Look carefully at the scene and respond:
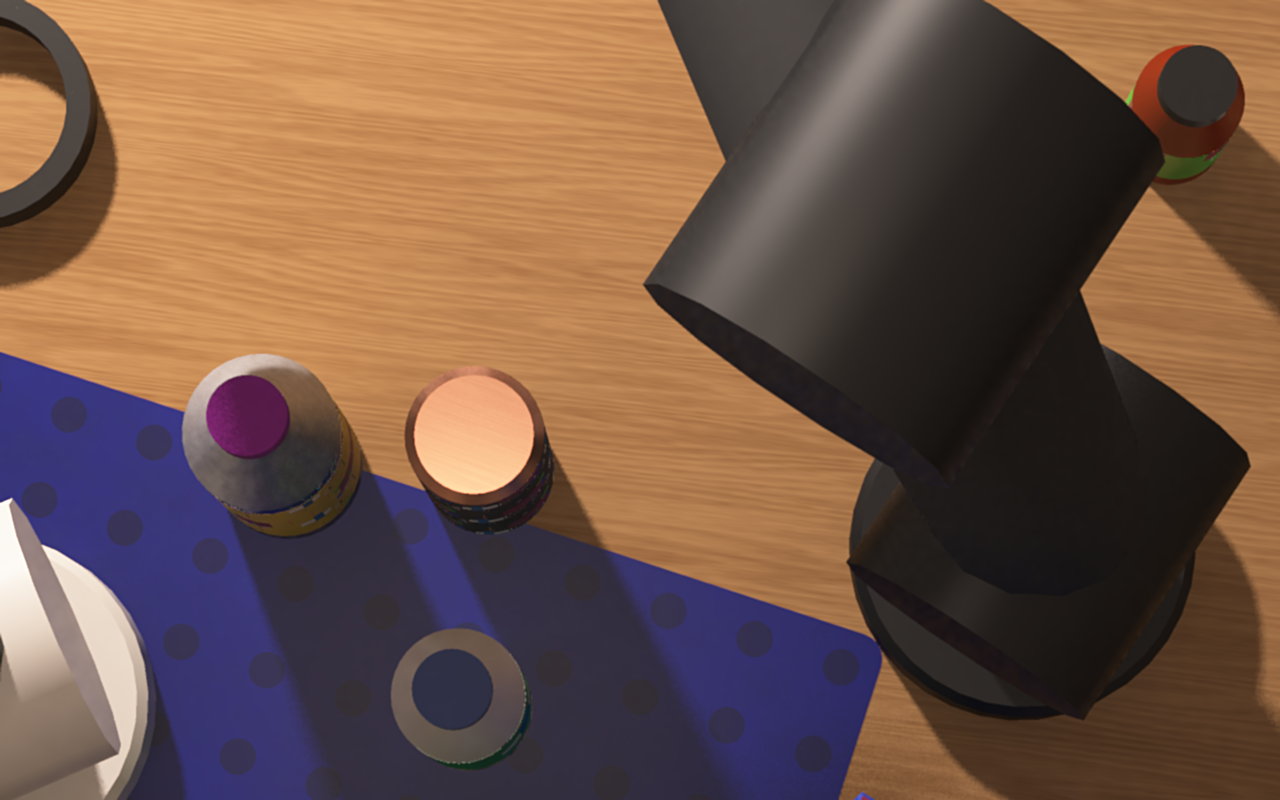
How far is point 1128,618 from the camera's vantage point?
167.1 cm

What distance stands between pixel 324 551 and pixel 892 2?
635 millimetres

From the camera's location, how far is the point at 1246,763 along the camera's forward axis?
1852mm

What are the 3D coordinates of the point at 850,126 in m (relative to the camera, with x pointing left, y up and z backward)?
(-0.058, 0.076, -1.278)

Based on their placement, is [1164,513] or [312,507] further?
[312,507]

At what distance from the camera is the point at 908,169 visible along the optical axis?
4.165 feet

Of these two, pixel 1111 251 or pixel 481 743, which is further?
pixel 1111 251

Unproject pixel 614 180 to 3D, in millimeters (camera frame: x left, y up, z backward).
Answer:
(10, 90, -1883)

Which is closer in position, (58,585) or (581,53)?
(58,585)

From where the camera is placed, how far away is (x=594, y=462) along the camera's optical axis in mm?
1870

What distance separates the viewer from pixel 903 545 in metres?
1.666

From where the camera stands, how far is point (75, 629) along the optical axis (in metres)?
1.740

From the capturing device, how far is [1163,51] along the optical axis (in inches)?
71.25

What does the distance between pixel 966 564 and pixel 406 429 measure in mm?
237

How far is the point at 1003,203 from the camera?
127.3 centimetres

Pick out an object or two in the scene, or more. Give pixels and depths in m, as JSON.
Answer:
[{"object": "can", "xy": [480, 449], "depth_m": 1.736}]

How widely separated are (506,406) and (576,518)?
0.458 feet

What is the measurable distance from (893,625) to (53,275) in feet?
1.222
